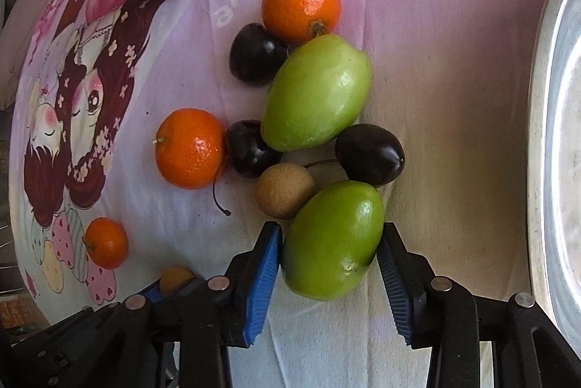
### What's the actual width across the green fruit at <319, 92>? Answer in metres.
0.036 m

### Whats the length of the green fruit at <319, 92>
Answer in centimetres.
5.1 cm

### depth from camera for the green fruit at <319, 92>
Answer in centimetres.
10.5 cm

